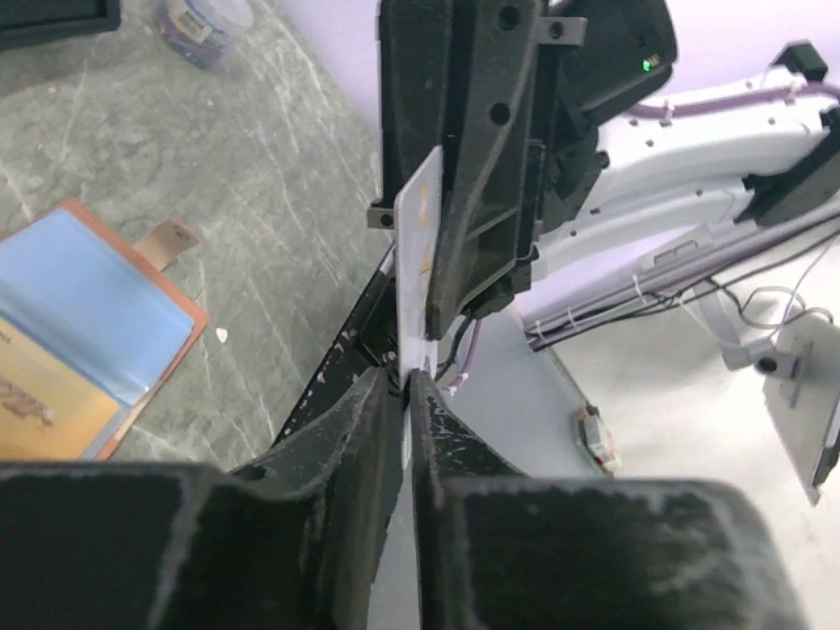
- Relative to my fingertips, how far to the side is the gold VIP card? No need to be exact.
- 169 mm to the left
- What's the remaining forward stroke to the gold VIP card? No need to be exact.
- ~34 mm
